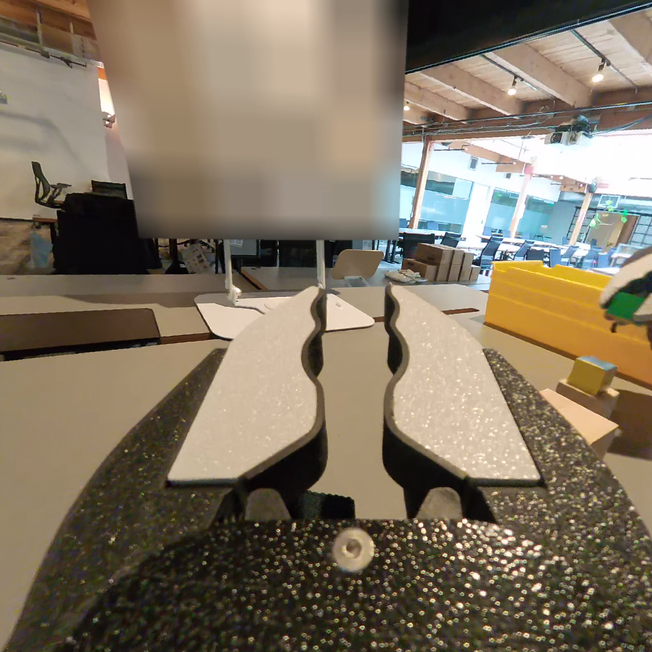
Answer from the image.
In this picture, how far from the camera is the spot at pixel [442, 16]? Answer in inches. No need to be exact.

99 in

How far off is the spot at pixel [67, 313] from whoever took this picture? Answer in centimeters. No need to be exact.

41 cm

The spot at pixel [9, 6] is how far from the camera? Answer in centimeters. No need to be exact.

471 cm

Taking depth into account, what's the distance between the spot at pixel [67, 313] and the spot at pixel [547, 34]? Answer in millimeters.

3896 mm

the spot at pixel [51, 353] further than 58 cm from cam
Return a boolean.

false

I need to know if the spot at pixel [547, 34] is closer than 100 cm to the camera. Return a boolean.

false

